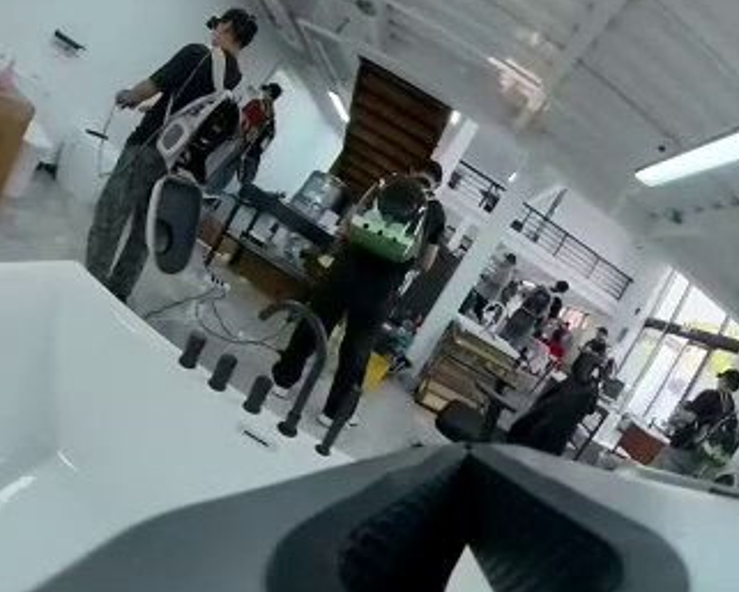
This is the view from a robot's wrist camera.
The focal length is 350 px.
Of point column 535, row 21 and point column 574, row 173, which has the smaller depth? point column 535, row 21
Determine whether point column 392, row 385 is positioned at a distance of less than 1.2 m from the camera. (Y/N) N
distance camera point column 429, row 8 2.11 m
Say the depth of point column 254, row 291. 3.00 m
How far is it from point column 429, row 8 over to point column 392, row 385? 2.97 m
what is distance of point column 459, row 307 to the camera 3.08 m
